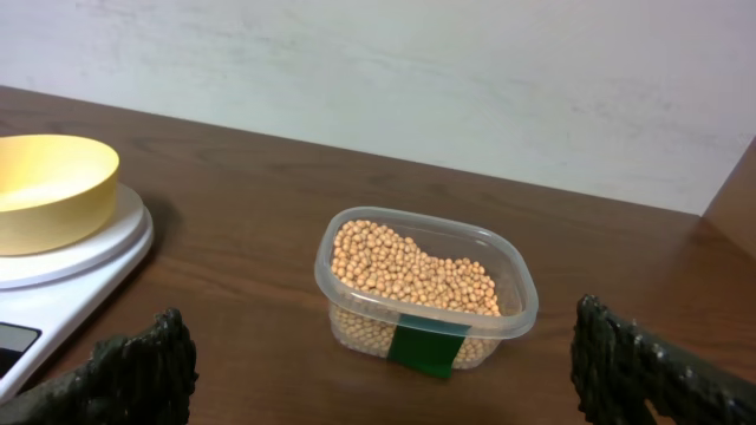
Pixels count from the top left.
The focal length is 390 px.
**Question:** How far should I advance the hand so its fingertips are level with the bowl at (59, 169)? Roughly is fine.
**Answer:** 23 cm

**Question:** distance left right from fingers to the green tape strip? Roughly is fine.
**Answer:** right 3 cm

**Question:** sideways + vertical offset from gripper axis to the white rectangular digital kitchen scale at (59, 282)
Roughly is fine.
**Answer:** left 22 cm, down 9 cm

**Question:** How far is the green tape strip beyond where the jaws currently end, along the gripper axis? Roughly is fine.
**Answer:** 13 cm

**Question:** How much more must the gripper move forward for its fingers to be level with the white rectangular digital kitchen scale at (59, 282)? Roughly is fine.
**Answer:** 15 cm

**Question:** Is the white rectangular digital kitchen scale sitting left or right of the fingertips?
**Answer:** left

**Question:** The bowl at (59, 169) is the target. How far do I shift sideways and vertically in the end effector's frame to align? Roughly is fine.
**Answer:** left 27 cm, down 3 cm

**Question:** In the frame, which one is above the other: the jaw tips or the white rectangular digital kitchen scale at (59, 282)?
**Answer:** the white rectangular digital kitchen scale at (59, 282)

